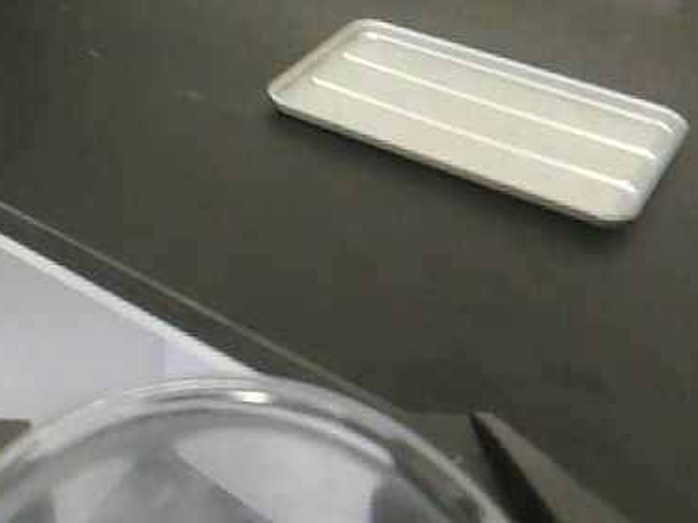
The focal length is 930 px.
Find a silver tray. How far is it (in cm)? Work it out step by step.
Location: (579, 148)
Endpoints: (306, 57), (659, 175)
Size in pixels = sqrt((659 - 306)^2 + (175 - 57)^2) = 372 px
Physical size: about 24.2 cm
Depth = focal length * physical size / size in pixels = 930 * 24.2 / 372 = 60.5 cm
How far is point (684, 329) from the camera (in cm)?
47.2
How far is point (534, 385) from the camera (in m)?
0.44
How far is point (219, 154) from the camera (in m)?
0.58
